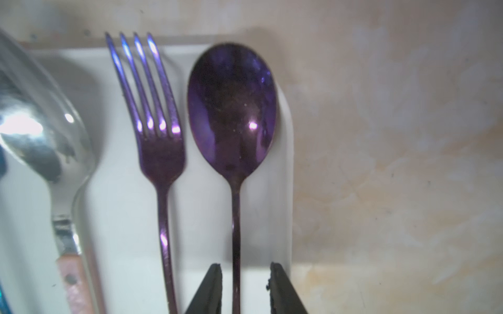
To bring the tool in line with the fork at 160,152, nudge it left.
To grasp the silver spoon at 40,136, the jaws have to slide left.
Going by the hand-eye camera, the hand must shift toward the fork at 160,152 up.
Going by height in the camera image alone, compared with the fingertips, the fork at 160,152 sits higher.
